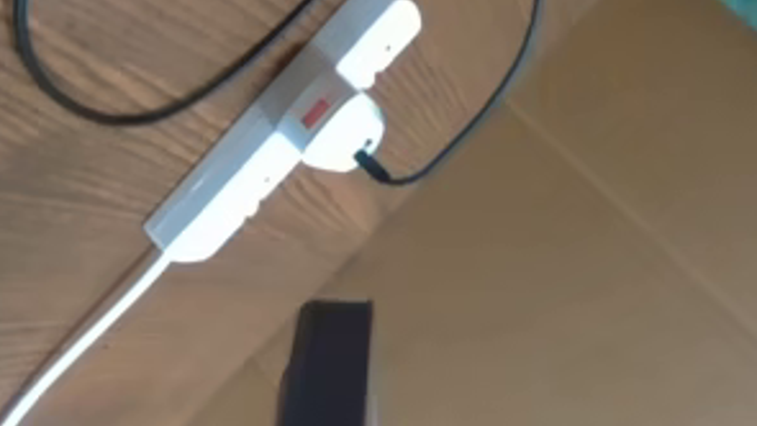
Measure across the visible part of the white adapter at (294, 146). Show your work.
Physical size ≈ 20.5 cm
Edge pixels: (190, 261), (417, 12)
Apparent size = √((417 - 190)² + (261 - 12)²) = 337 px
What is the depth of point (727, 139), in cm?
79.0
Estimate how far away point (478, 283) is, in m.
0.834
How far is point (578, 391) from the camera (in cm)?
79.4
